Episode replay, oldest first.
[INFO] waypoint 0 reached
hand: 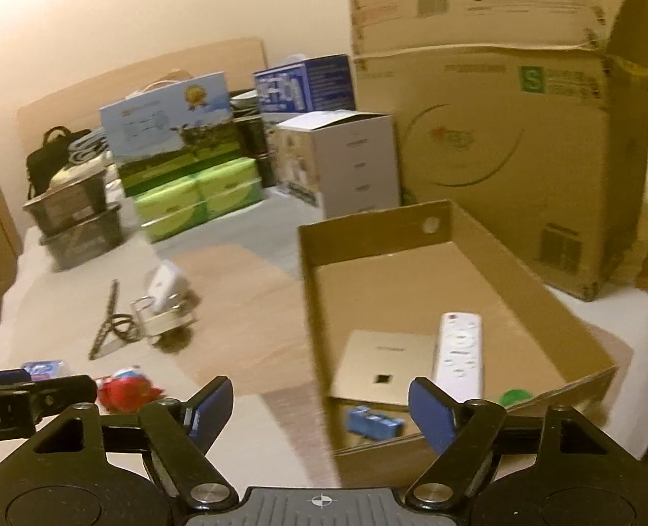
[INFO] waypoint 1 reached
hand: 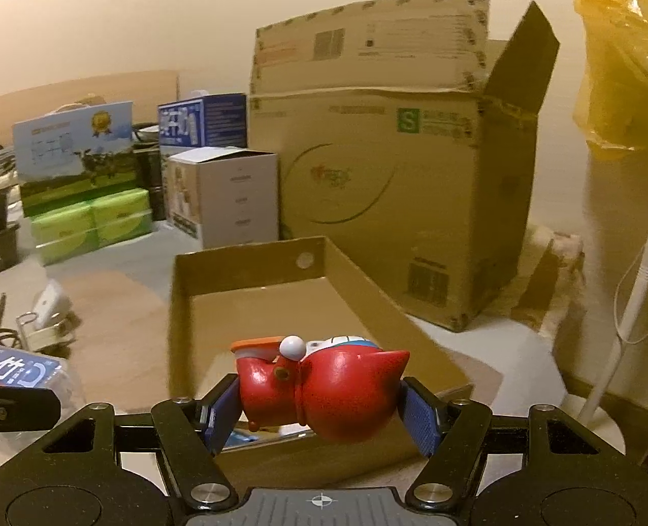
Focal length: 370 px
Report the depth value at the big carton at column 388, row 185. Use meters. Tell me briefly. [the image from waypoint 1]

Around 0.435 m.

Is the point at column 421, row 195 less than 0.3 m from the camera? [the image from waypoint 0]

no

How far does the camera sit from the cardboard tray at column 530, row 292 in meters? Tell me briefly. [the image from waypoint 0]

It's about 0.320 m away.

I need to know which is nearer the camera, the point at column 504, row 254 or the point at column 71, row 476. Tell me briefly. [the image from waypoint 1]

Pretty sure it's the point at column 71, row 476.

